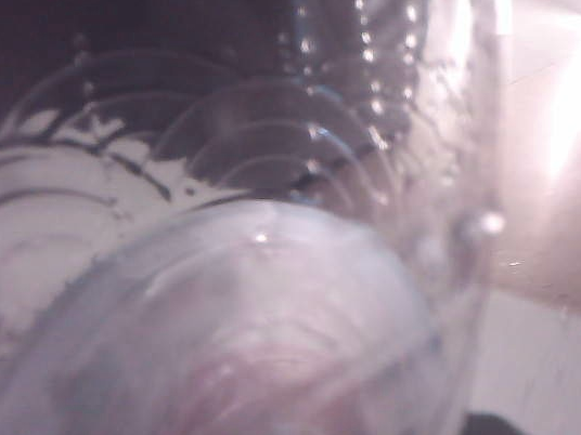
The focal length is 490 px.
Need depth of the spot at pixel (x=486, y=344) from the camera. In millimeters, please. Maybe 290 mm.
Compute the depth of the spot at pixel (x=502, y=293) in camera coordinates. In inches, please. Roughly 13 in from the viewpoint.
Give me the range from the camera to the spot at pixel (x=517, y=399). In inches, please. Around 10 in.
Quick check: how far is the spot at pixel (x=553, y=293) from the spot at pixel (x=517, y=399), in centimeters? I'd say 10 cm.
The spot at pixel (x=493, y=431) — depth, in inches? Roughly 10 in from the viewpoint.
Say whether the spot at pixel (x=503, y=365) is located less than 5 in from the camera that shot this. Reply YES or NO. NO
